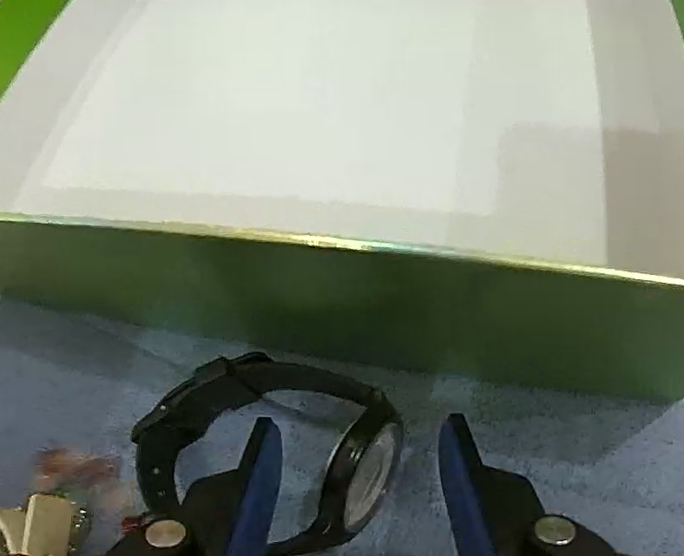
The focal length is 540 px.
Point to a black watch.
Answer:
(286,450)

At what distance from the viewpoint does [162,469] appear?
0.142 m

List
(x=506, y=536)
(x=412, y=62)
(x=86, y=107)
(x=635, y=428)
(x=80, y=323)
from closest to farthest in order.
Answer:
(x=506, y=536) → (x=635, y=428) → (x=80, y=323) → (x=412, y=62) → (x=86, y=107)

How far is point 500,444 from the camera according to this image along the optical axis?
0.137m

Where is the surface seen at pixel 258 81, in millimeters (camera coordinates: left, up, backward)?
(36, 84, -215)

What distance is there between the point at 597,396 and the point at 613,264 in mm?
42

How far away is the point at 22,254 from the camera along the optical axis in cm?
13.3

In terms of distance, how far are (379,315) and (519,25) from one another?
0.532 feet

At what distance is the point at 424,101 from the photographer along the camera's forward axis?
7.58 inches

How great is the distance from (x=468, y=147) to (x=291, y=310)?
0.096m

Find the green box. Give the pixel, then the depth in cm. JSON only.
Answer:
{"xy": [336, 287], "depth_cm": 10.5}

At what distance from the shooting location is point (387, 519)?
13.4 centimetres

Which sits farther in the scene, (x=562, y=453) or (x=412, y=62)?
(x=412, y=62)

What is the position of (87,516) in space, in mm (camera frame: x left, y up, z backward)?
(85, -78, -150)

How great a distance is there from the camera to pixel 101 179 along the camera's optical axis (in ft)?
0.687

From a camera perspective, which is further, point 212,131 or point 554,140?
point 212,131

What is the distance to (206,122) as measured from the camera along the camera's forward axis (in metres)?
0.210

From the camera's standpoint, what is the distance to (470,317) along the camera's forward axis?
0.105 m

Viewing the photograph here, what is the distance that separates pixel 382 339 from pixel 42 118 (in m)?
0.205
